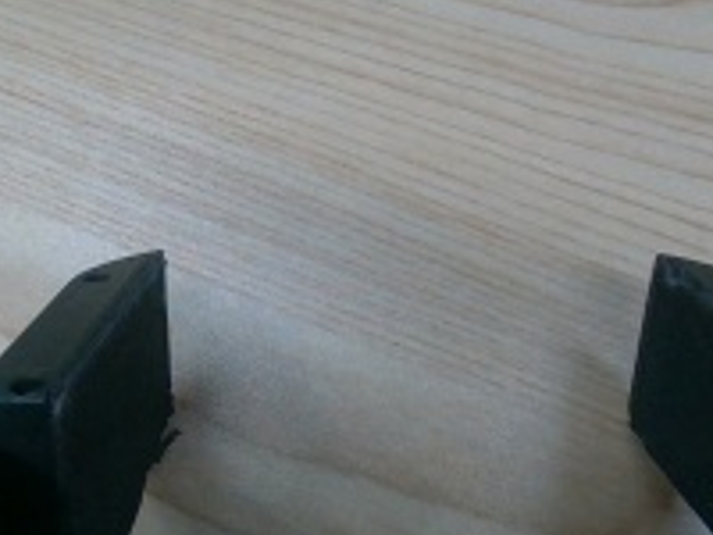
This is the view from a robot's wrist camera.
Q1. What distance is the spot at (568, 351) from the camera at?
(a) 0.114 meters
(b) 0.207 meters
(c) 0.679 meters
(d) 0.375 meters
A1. a

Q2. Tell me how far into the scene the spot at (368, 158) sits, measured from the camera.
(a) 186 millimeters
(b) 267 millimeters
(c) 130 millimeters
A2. c

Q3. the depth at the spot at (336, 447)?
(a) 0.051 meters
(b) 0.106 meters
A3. b

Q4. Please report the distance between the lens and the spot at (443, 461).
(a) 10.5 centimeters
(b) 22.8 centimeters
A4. a

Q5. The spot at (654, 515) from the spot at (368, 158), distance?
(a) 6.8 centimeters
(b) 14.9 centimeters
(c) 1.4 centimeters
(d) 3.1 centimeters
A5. a

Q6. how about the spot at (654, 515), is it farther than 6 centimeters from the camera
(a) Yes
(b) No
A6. a

